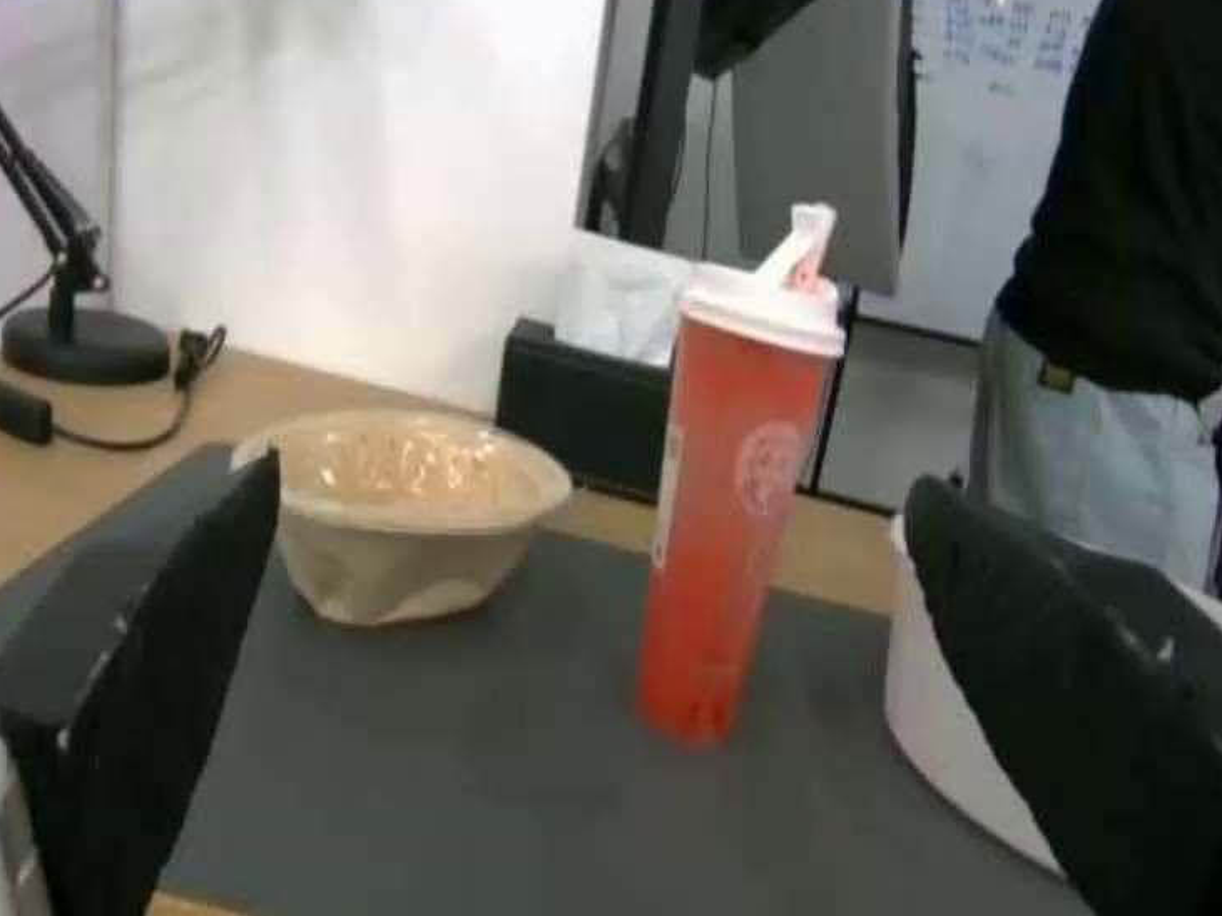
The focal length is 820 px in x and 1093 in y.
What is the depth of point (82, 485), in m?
0.572
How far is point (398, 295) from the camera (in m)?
0.940
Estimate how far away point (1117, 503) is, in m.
1.253
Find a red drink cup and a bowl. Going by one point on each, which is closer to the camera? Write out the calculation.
Red drink cup: pixel (759, 345), depth ≈ 38.9 cm
Bowl: pixel (370, 545), depth ≈ 44.1 cm
Compare the depths: 38.9 < 44.1
Answer: red drink cup
